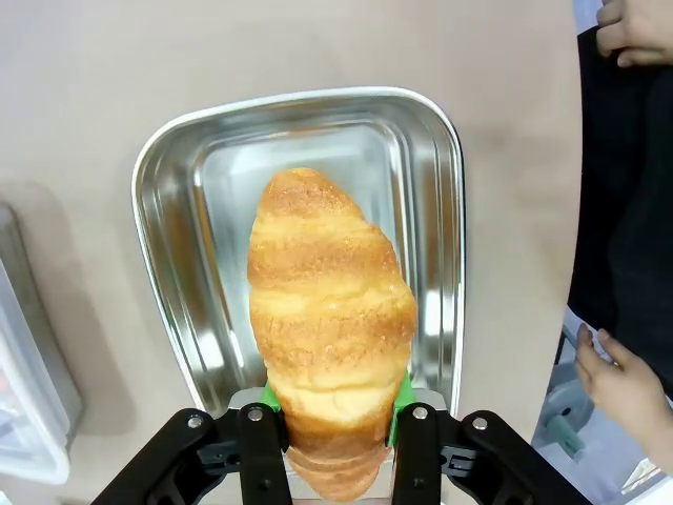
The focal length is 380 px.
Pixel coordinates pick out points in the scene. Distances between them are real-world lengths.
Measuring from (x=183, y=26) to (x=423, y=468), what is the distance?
0.205m

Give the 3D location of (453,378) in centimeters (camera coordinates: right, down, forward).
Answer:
(5.7, 5.8, 17.4)

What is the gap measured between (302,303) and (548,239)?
0.597 ft

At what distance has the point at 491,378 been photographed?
0.245m

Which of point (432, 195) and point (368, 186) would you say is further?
point (368, 186)

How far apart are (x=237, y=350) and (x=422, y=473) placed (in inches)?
6.10

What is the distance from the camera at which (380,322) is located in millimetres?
102

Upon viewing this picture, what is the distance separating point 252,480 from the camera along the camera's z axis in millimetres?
75

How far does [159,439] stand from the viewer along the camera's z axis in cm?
8.5

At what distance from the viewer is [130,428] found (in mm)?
232

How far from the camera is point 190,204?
0.565 feet

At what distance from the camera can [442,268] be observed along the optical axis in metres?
0.168

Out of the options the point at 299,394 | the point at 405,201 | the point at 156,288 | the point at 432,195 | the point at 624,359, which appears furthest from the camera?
the point at 624,359

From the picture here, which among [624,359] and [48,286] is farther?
[624,359]

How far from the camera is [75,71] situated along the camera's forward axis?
0.498ft

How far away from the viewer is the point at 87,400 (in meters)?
0.220

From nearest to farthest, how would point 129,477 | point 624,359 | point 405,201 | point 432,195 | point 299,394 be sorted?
point 129,477
point 299,394
point 432,195
point 405,201
point 624,359

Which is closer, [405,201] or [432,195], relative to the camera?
[432,195]

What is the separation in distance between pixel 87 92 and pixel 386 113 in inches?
6.14

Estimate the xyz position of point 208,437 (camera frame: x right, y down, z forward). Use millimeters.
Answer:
(-35, 48, 92)

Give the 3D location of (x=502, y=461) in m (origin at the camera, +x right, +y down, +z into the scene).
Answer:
(0.041, 0.051, 0.080)

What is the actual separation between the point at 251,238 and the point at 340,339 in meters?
0.040

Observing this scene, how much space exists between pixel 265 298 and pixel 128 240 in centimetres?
12.6
